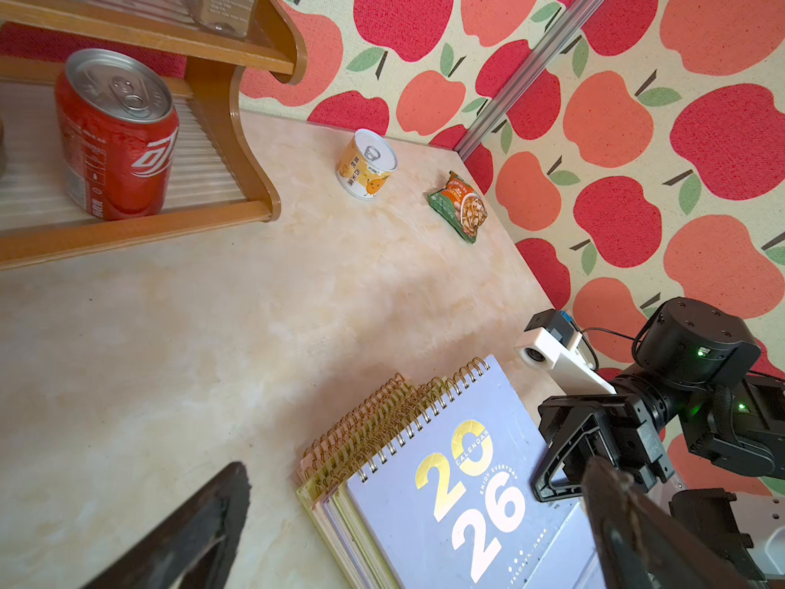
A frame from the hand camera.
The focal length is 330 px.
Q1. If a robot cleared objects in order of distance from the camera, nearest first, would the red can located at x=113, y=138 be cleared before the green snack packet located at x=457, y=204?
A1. Yes.

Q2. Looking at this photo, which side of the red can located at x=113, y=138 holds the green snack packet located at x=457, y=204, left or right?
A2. Right.

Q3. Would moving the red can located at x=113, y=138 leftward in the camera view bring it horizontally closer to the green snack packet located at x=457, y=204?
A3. No.

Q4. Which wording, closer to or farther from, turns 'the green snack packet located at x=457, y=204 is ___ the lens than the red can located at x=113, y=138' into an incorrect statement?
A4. Closer to.

